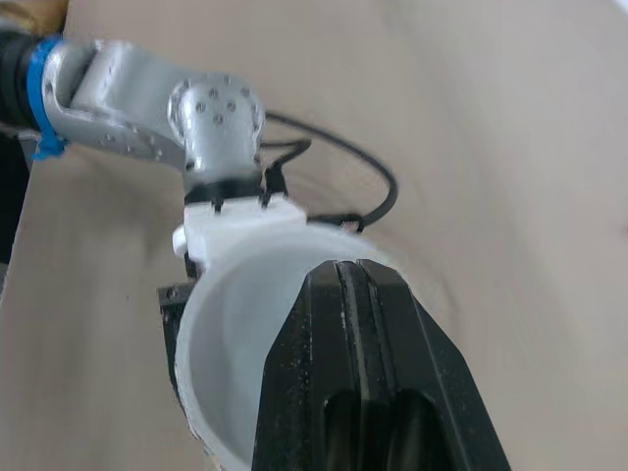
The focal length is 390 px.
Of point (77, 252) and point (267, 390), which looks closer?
point (267, 390)

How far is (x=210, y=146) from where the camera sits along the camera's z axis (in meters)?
0.21

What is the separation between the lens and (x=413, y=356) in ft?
0.20

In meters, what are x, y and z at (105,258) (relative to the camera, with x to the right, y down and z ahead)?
(-0.147, 0.015, 0.267)

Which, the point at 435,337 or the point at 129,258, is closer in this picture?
the point at 435,337

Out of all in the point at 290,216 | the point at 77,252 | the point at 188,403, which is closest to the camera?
the point at 188,403

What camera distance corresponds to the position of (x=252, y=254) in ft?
0.36

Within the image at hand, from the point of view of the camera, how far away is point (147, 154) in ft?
0.78

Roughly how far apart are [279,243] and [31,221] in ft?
0.81

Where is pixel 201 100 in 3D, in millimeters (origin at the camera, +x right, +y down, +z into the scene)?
(-63, -75, 212)

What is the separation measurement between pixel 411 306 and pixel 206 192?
0.16m

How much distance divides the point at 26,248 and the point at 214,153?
0.16 meters

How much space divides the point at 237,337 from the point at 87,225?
225 mm

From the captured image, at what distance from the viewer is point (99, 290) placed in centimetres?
25.6

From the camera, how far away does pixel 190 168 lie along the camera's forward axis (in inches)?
8.14

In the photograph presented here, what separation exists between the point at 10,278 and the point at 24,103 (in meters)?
0.11

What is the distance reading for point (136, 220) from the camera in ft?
0.92

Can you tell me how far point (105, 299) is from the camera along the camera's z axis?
0.25 meters

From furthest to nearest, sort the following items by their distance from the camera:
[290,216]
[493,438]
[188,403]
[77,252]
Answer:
[77,252]
[290,216]
[188,403]
[493,438]

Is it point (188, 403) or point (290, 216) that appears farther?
point (290, 216)

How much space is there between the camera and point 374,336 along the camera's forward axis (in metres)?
0.06

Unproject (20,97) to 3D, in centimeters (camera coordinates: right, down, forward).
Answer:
(-16.7, -7.9, 21.4)
